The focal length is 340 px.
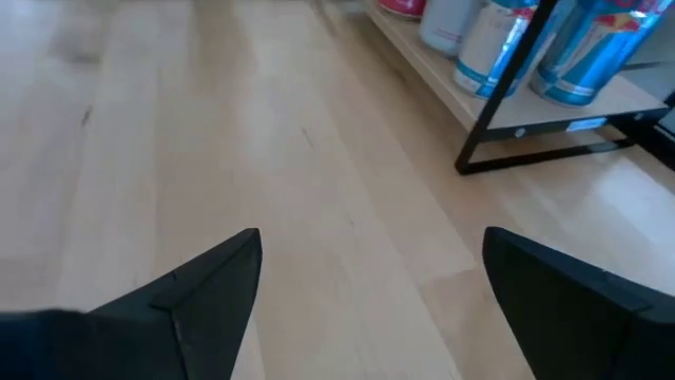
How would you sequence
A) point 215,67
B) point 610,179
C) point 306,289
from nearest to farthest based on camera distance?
point 306,289, point 610,179, point 215,67

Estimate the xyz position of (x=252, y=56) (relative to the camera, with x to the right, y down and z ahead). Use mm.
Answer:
(-89, -139, 361)

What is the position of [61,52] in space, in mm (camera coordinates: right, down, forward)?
(-263, -130, 326)

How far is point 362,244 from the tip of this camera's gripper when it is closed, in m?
0.110

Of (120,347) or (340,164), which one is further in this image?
(340,164)

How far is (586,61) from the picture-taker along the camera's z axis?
0.805 feet

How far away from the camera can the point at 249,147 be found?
26.6cm

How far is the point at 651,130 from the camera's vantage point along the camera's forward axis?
0.319 m

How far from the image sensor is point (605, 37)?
0.231 m

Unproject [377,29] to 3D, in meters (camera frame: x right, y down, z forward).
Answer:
(0.052, -0.205, 0.442)

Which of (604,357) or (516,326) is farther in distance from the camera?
(516,326)

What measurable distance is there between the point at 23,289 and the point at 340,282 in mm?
164

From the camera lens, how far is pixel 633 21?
221 millimetres

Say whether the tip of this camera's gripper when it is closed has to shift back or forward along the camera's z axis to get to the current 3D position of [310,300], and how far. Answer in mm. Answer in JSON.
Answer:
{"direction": "forward", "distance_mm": 80}

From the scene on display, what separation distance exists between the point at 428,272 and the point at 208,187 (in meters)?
0.155

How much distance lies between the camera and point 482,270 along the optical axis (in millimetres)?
215

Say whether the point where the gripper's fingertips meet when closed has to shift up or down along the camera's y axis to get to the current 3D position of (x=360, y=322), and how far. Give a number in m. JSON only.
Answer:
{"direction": "down", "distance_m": 0.053}

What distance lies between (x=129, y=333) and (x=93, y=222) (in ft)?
0.641

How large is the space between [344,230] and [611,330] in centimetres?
16.7

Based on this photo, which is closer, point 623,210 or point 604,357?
point 604,357

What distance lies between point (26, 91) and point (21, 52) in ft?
0.233

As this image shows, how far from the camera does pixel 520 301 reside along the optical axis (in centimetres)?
8.9

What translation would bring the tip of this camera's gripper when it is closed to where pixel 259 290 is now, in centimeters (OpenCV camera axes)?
(-5.3, 3.8, 8.1)

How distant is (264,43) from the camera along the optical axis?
1.254ft

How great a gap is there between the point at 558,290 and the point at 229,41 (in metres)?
0.391

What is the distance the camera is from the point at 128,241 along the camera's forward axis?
0.200 m

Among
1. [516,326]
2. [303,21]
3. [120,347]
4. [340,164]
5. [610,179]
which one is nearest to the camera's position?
[120,347]
